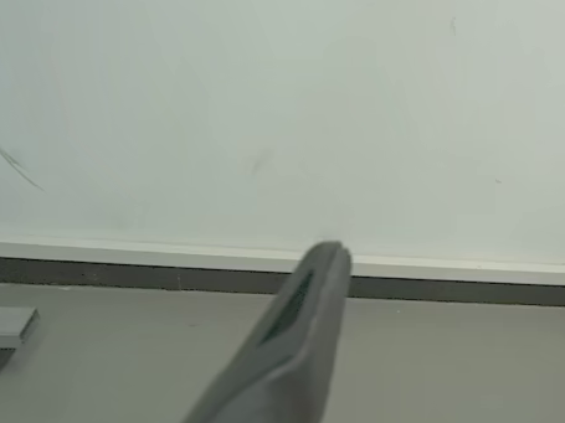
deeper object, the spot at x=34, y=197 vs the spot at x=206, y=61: The spot at x=34, y=197
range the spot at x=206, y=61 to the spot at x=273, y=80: 0.069 m
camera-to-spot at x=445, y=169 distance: 0.699 m
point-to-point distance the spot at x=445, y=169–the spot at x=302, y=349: 0.642 m
